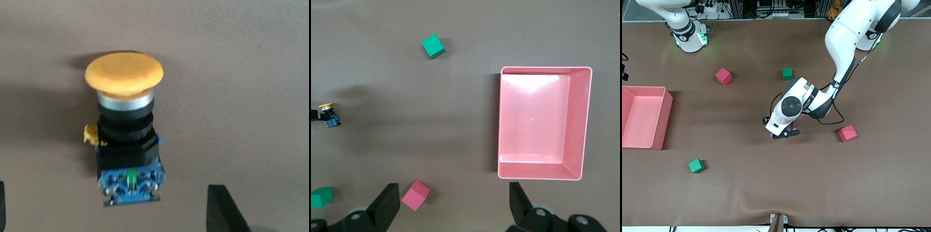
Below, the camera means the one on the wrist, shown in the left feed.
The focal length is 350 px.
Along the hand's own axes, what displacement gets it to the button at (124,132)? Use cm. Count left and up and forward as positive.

-0.8, +3.1, +1.3

